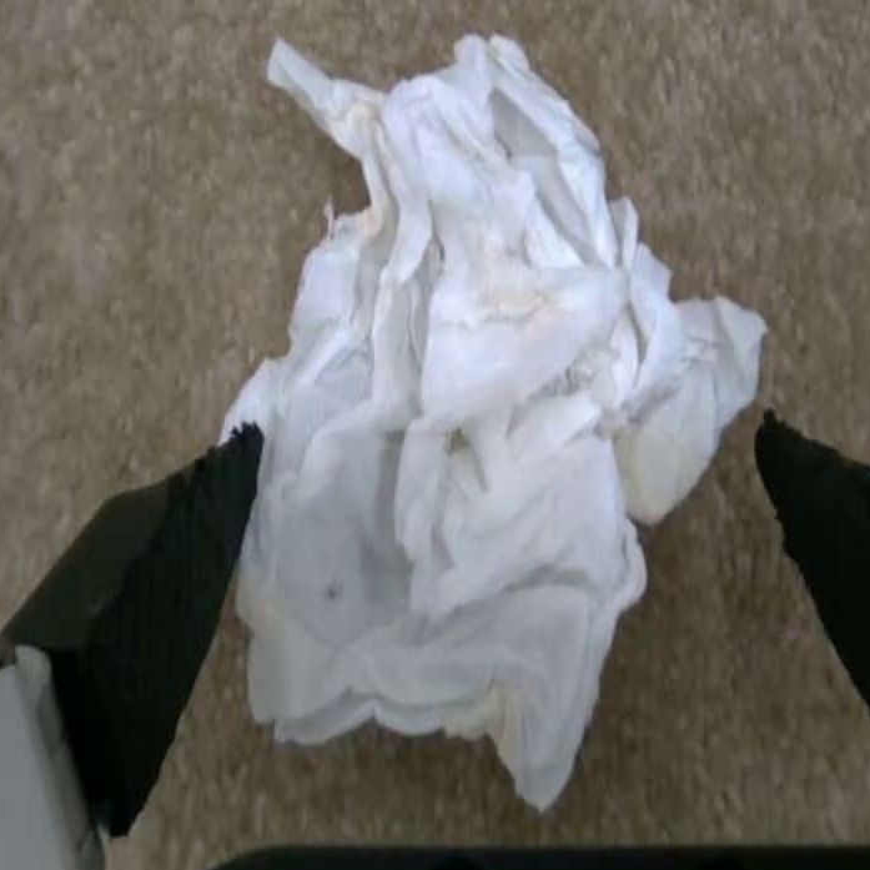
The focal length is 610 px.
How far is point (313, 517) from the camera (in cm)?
10.9
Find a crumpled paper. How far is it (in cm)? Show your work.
Location: (464, 412)
Edges: (242, 388), (716, 446)
Apparent span = √((716 - 242)² + (446 - 388)²) = 478 px
Physical span ≈ 9.3 cm
Depth = focal length × physical span / apparent span = 610 × 9.3 / 478 = 11.9 cm
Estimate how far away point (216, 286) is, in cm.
13.1
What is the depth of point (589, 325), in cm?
11.2
